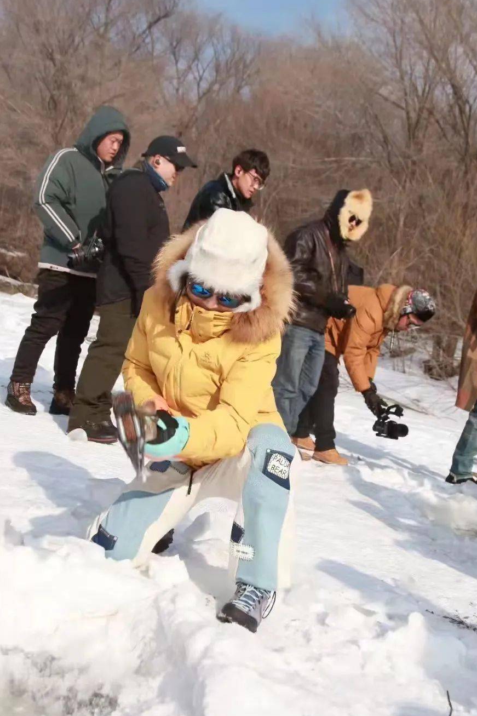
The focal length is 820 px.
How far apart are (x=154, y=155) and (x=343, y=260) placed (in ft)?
4.54

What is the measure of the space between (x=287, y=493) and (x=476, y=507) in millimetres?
2744

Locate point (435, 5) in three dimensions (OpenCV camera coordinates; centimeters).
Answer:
(355, -635, 1492)

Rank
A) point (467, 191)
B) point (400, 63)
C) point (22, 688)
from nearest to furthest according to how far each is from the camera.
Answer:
1. point (22, 688)
2. point (467, 191)
3. point (400, 63)

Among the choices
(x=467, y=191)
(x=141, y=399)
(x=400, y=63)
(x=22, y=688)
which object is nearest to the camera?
(x=22, y=688)

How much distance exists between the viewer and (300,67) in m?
20.3

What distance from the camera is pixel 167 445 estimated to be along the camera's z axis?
7.98ft

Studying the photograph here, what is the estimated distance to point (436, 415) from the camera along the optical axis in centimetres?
1010

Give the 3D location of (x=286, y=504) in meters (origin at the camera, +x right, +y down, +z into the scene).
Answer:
(0.15, 0.46, 2.57)

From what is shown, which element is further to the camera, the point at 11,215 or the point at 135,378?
the point at 11,215

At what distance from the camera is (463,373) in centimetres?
561

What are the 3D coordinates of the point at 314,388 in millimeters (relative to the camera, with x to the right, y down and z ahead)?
(482, 191, 5194)

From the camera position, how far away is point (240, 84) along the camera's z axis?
27.6m

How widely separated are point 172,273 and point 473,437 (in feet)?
11.2

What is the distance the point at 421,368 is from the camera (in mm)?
12648

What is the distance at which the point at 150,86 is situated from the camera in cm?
2252

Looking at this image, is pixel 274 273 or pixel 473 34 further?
pixel 473 34

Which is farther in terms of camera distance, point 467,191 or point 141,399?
point 467,191

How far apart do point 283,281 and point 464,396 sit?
3181 mm

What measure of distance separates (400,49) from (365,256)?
4.74 meters

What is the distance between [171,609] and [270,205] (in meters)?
15.7

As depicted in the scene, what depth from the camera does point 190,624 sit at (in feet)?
7.25

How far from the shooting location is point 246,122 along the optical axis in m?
22.2
